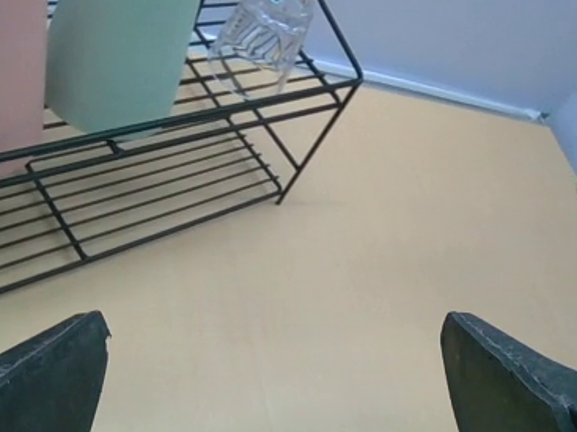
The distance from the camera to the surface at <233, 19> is 449 millimeters.
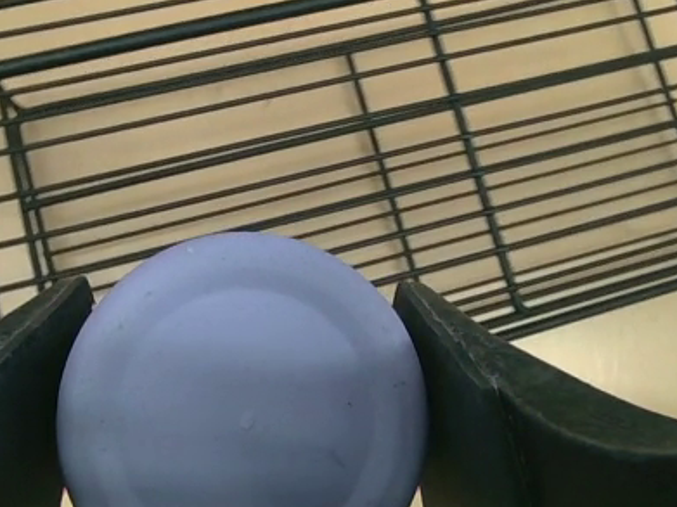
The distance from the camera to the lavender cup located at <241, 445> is 109 millimeters.
